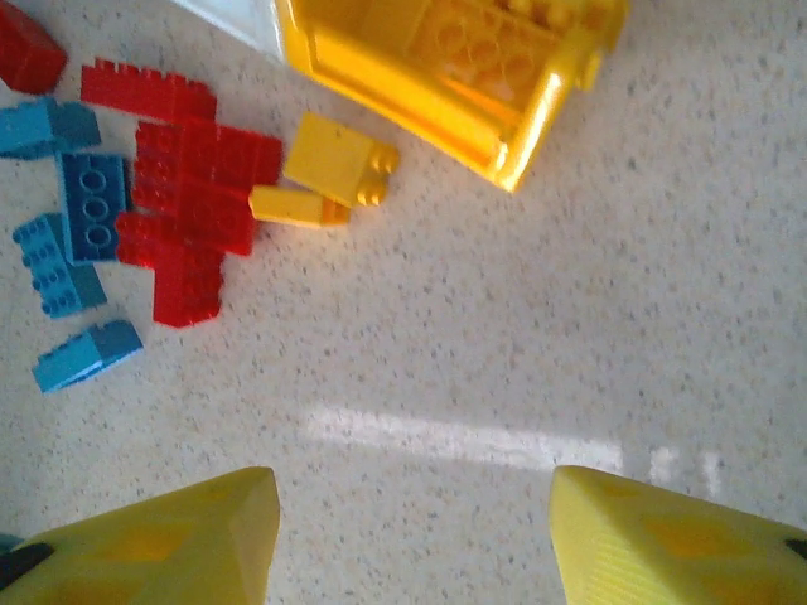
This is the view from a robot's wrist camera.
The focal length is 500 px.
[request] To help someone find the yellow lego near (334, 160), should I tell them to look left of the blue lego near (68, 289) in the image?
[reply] No
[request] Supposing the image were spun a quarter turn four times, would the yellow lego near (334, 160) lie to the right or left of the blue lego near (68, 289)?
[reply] Right
